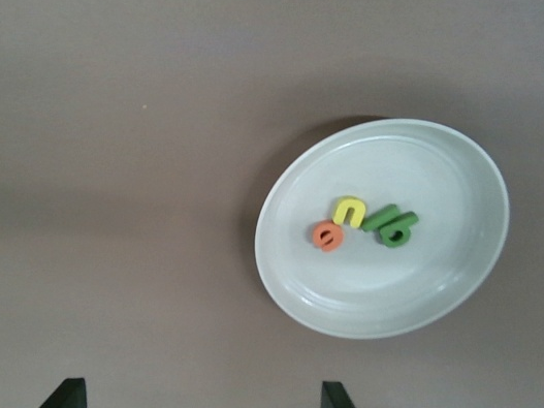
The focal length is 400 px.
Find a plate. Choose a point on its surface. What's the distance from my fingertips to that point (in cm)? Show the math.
Where the fingertips would meet: pixel (207, 389), depth ~ 16.4 cm
Plate: pixel (365, 289), depth ~ 36.7 cm
Ahead = object depth - fingertip depth = 36.7 - 16.4 = 20.3 cm
Right of the fingertips ~ 13.2 cm
Down from the fingertips ~ -1.8 cm
Total distance = sqrt(ahead**2 + right**2 + down**2) = sqrt(20.3**2 + 13.2**2 + (-1.8)**2) = 24.3 cm
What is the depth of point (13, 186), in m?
0.331
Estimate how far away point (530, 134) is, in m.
0.298
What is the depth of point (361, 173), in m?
0.312
